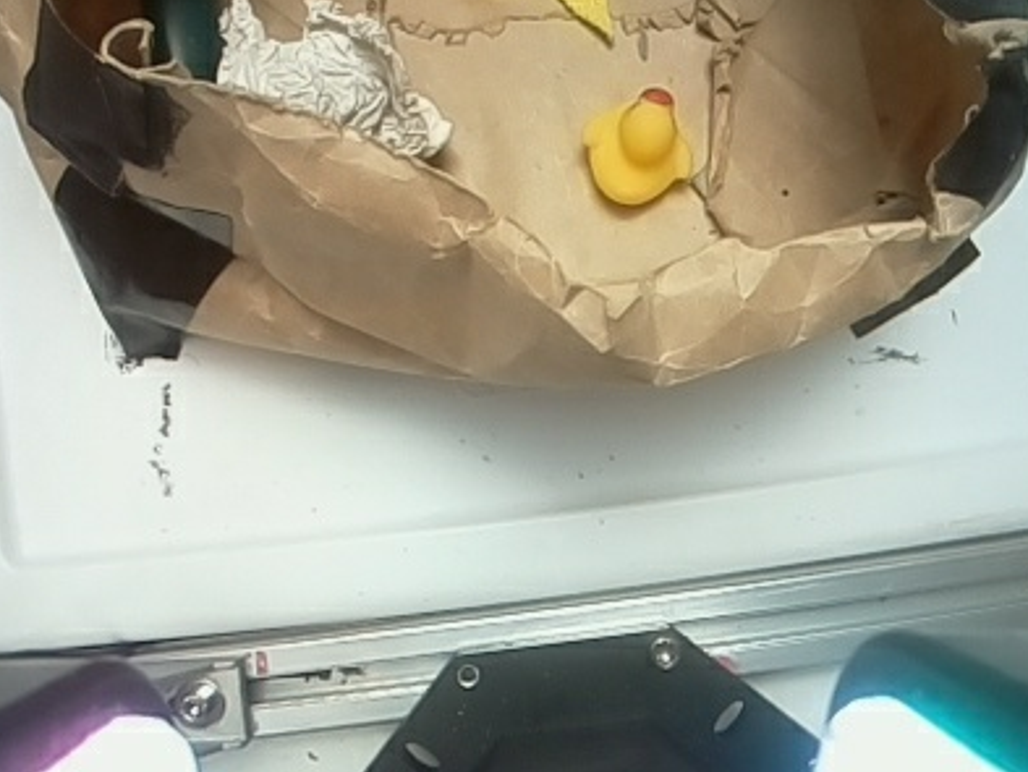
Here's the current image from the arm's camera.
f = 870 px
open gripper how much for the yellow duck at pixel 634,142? It measures about 2.9 centimeters.
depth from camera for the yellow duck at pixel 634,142 26.3 centimeters from the camera.
